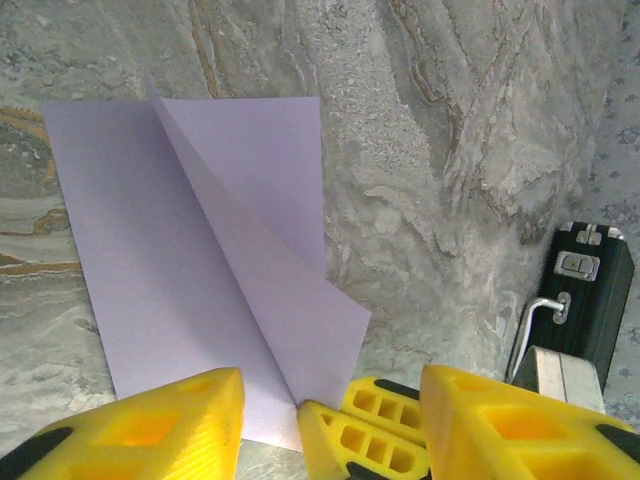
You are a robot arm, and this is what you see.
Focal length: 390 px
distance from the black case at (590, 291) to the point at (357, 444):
14.4 in
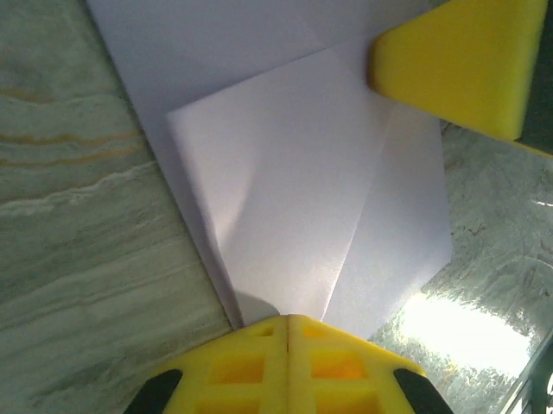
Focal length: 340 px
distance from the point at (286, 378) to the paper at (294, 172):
1.9 in
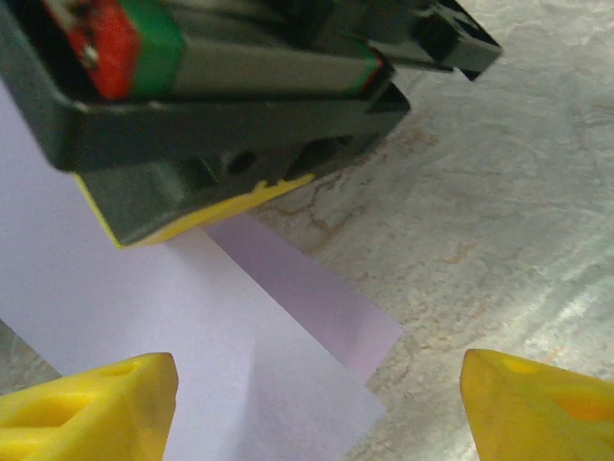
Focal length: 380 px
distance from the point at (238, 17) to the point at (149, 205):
1.7 in
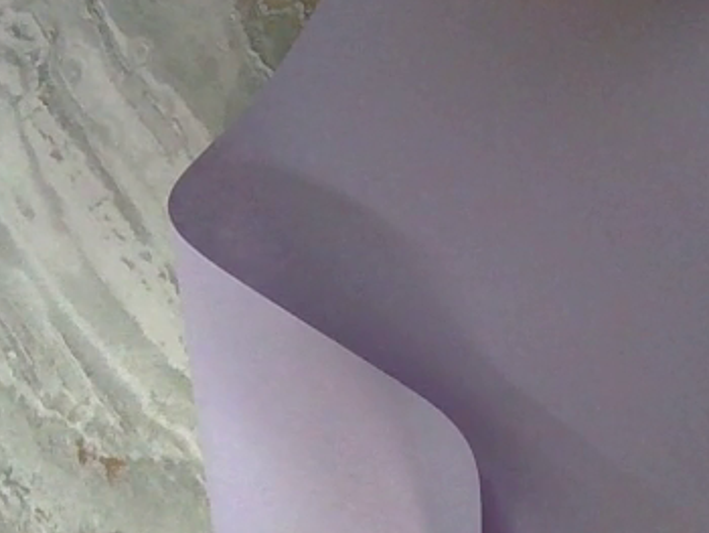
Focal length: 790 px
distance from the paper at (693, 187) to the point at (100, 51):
4.3 in
